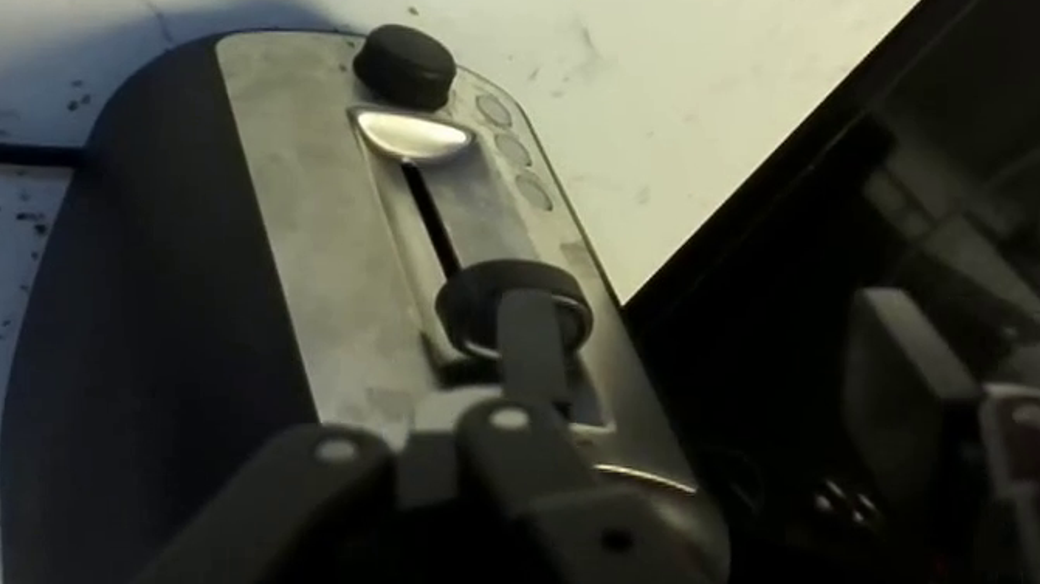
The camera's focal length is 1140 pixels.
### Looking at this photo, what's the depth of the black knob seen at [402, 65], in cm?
The black knob seen at [402, 65] sits about 31.6 centimeters away.

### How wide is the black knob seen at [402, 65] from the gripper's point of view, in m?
The black knob seen at [402, 65]: about 0.027 meters.

